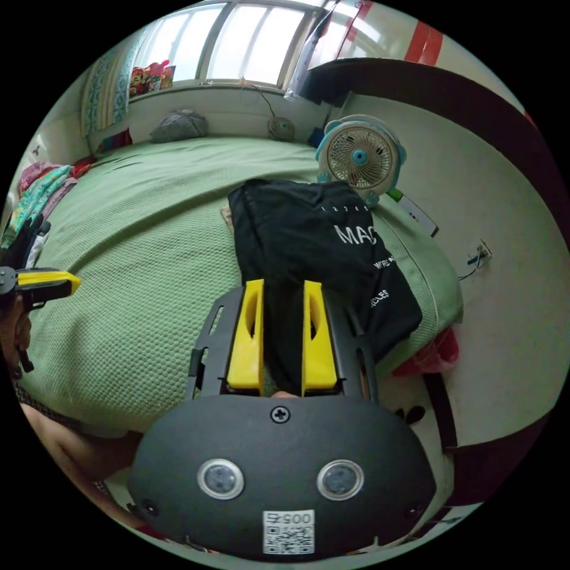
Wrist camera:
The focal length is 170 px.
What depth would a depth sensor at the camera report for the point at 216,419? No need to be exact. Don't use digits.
four centimetres
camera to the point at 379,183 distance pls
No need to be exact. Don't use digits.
forty-two centimetres
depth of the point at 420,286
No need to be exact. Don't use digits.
thirty-three centimetres
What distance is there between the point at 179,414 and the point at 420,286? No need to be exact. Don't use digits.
forty-eight centimetres
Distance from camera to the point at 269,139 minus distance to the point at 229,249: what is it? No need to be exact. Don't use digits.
sixty-six centimetres
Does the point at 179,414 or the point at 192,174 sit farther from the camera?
the point at 192,174
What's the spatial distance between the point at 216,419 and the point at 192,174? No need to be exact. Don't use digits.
fifty-six centimetres
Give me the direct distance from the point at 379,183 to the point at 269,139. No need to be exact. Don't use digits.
ninety-nine centimetres
